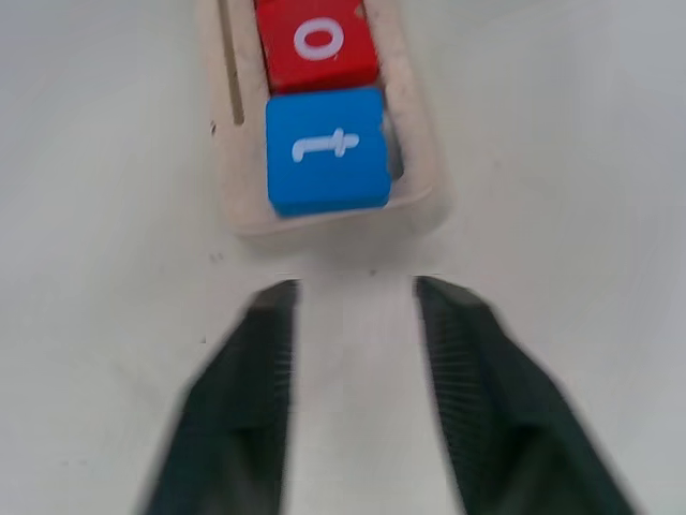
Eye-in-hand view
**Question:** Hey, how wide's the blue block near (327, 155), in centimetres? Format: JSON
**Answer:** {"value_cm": 3.3}

